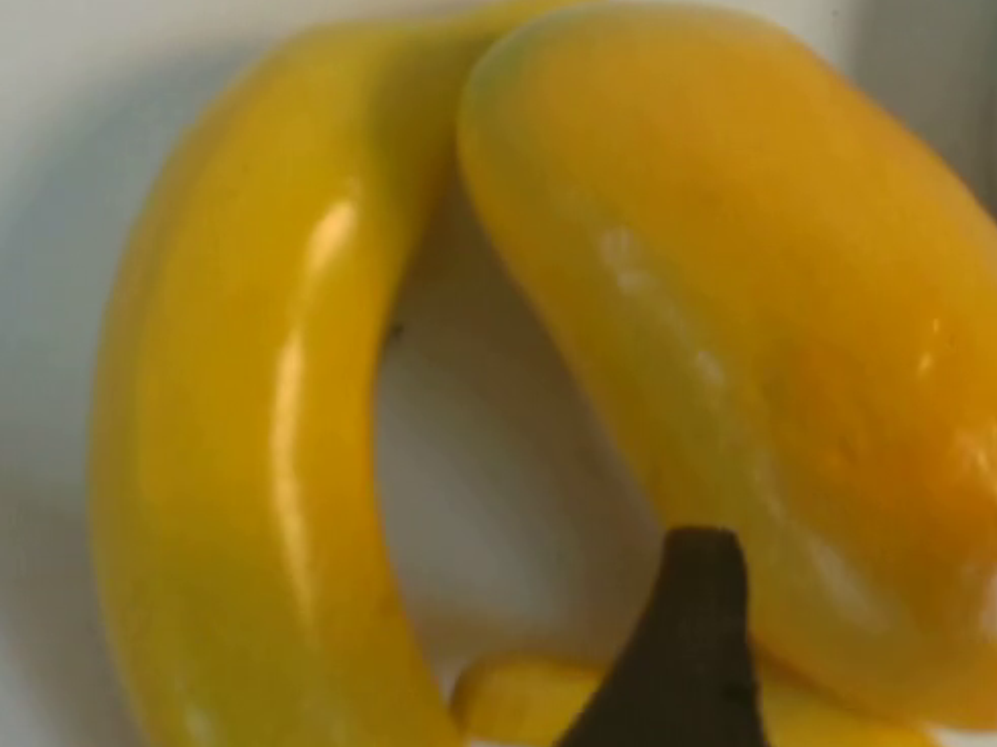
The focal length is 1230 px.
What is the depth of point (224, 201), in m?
0.153
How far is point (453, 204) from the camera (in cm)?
19.3
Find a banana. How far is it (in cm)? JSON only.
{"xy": [291, 707], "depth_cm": 15.1}
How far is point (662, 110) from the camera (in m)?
0.149
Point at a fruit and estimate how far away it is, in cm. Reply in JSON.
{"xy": [827, 366], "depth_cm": 14.4}
